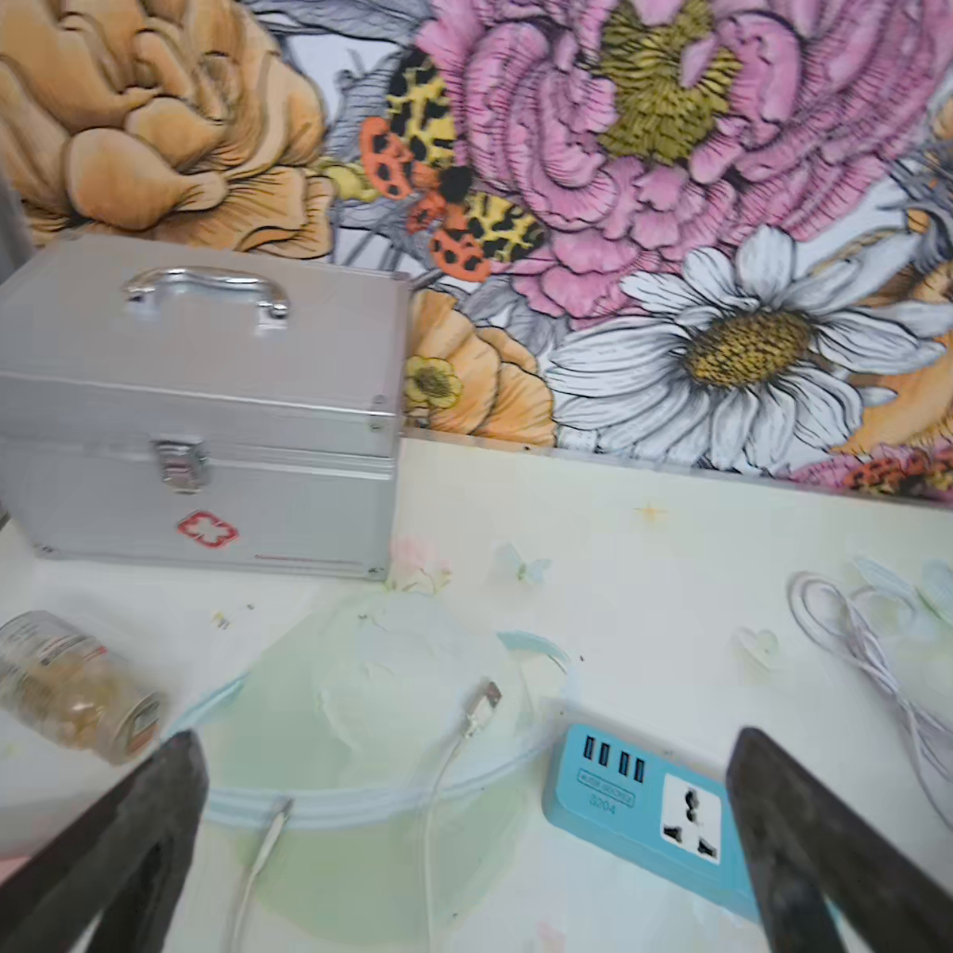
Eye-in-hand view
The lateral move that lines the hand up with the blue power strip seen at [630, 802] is nine centimetres right.
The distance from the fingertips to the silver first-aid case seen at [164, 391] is twenty-six centimetres.
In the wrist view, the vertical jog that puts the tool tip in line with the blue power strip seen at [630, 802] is twenty-three centimetres down.
